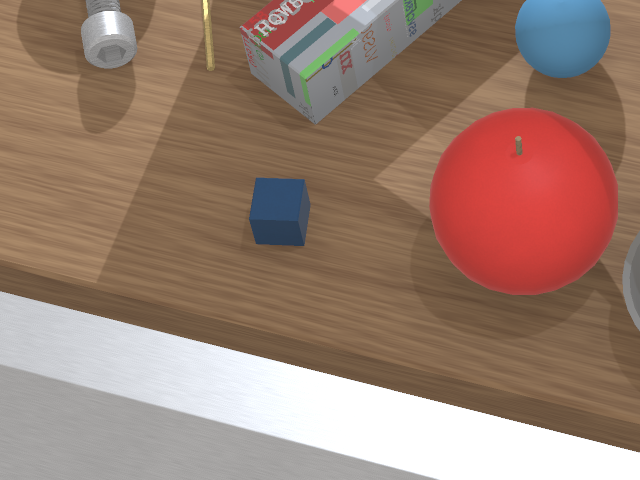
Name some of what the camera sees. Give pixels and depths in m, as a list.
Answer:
- block (280, 211): 0.962 m

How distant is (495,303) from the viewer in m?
0.95

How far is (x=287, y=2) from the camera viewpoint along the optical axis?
3.293 ft

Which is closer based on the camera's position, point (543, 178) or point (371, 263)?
point (543, 178)

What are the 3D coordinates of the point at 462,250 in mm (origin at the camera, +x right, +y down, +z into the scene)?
(59, 4, 911)

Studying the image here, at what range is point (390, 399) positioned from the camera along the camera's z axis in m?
1.64

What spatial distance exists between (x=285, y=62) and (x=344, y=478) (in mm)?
670

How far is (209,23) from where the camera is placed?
1.05 m

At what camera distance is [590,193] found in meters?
0.90

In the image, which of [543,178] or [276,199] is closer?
[543,178]

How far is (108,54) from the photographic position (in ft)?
3.41

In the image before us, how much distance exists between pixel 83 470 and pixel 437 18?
2.307 ft

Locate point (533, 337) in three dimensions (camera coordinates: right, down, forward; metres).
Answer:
(0.091, 0.041, 0.938)

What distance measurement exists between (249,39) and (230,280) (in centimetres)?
11.3

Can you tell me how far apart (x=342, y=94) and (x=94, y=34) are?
0.12m

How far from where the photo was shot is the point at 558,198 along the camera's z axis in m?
0.89

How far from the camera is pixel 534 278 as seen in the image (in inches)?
35.74
